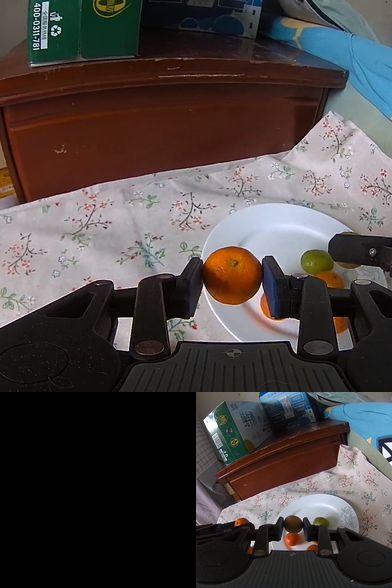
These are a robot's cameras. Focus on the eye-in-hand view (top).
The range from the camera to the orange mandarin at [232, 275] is 13.7cm.
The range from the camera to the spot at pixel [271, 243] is 31.0cm.
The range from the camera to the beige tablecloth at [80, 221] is 31.6cm.
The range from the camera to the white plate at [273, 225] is 32.8cm.
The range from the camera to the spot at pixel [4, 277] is 24.6cm.
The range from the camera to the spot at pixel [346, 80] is 37.4cm.
